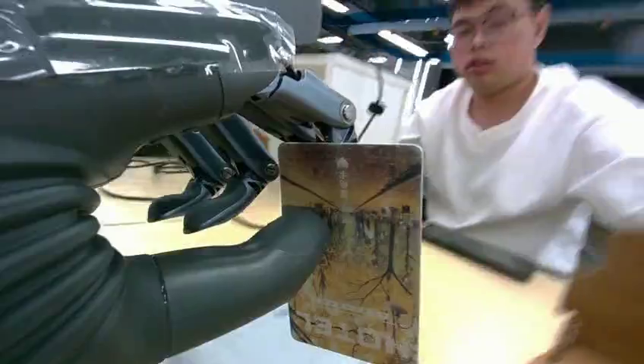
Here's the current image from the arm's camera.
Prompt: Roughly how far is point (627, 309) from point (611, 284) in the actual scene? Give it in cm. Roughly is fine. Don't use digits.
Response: One centimetre

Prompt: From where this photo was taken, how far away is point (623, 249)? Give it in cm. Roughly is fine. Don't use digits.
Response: Thirteen centimetres

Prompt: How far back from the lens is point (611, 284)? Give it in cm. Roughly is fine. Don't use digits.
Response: Fourteen centimetres

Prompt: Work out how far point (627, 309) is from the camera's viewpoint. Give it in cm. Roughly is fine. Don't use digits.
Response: Thirteen centimetres

